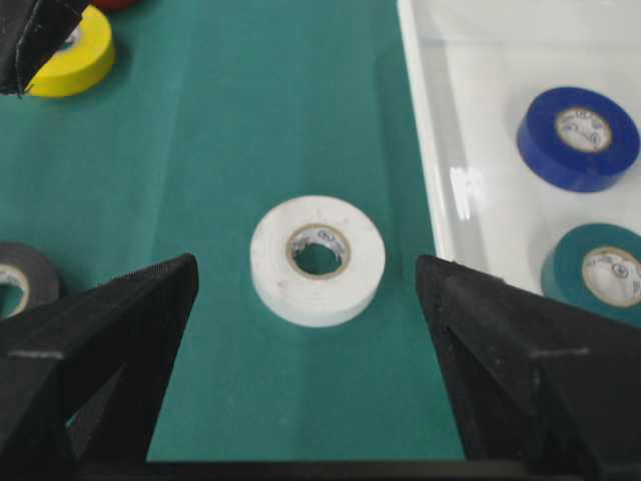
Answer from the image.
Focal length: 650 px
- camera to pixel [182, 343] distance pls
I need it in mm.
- 343 millimetres
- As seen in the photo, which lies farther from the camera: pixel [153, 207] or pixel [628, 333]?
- Pixel [153, 207]
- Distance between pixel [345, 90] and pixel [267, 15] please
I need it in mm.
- 88 millimetres
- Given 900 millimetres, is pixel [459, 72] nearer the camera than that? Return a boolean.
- True
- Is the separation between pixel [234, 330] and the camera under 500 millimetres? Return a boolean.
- True
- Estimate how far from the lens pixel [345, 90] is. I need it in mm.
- 438 millimetres
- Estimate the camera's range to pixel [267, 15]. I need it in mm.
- 469 millimetres
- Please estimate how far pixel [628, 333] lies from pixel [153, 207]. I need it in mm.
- 321 millimetres
